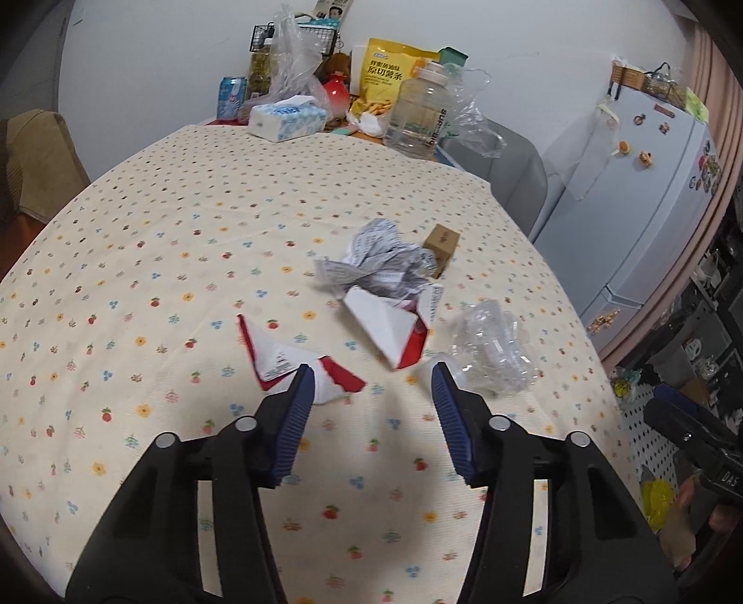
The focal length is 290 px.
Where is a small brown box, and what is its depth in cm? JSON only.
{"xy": [441, 242], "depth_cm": 24.9}
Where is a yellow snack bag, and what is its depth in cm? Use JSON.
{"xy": [386, 79], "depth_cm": 62.1}
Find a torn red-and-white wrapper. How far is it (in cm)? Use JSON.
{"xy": [274, 363], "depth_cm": 15.9}
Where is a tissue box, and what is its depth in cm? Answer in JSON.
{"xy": [286, 119], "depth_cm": 41.2}
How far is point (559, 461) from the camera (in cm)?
5.8
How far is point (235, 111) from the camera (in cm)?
50.0
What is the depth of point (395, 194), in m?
0.376
